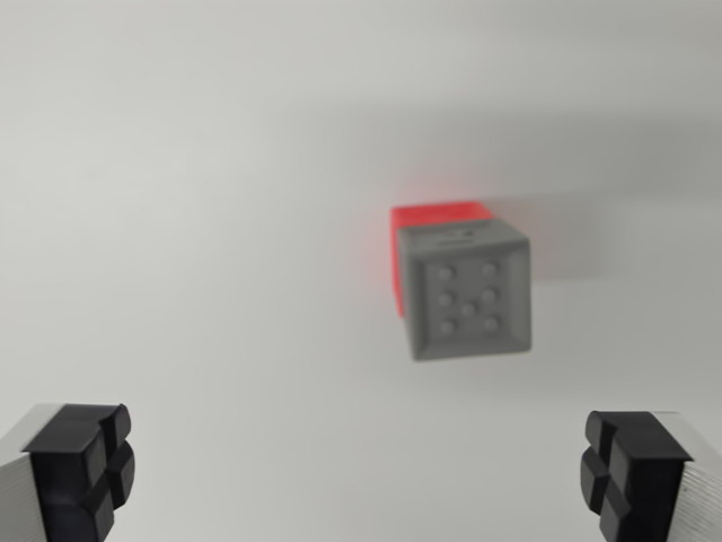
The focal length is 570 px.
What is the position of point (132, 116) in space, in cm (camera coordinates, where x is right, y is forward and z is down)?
(-13.8, 33.4, -9.1)

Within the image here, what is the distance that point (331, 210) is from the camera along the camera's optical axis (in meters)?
0.350

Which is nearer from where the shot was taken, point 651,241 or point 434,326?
point 434,326

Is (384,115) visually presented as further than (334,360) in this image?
No

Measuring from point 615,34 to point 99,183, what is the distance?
0.313 meters

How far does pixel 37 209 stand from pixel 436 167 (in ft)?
0.789

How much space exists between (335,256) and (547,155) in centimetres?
14.3

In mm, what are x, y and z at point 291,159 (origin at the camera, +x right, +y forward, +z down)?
(-47, 342, -68)

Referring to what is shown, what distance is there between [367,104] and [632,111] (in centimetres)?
15.7

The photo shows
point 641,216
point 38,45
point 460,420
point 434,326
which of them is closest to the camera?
point 434,326

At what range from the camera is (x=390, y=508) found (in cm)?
40.2

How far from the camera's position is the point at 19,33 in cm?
32.1

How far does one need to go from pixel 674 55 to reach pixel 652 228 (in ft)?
0.332

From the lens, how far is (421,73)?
0.333 metres

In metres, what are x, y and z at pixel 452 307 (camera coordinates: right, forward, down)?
(0.038, 0.261, 0.016)

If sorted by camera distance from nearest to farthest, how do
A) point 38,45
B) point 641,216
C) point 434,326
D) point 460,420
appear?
1. point 434,326
2. point 38,45
3. point 641,216
4. point 460,420

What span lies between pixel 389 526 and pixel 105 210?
0.284 meters

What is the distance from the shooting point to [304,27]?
0.325 m

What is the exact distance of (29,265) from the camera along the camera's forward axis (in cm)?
35.3

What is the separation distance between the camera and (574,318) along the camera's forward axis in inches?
14.61

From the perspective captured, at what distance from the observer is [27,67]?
32.6cm

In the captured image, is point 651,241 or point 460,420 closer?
point 651,241

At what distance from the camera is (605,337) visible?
14.74 inches
